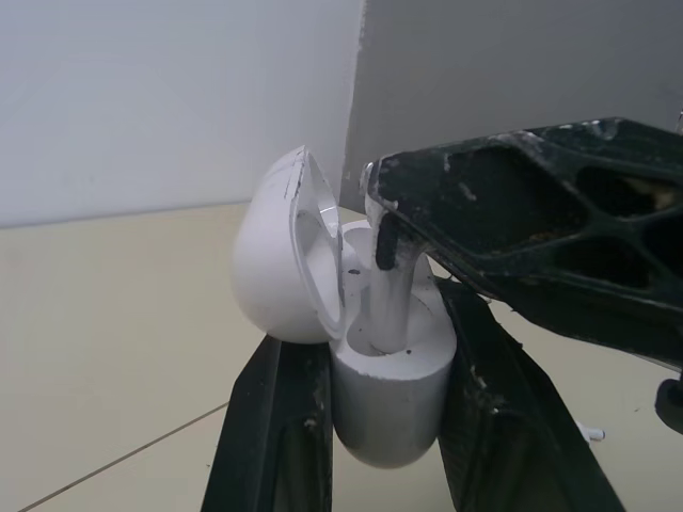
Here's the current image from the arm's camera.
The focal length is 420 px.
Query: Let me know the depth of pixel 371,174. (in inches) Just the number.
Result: 2.2
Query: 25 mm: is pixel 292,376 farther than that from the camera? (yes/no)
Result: Yes
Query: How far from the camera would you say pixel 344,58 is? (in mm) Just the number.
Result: 756
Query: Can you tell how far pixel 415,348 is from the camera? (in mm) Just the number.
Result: 65
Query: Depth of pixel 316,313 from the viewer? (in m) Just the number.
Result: 0.060
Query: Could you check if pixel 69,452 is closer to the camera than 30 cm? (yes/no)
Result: Yes
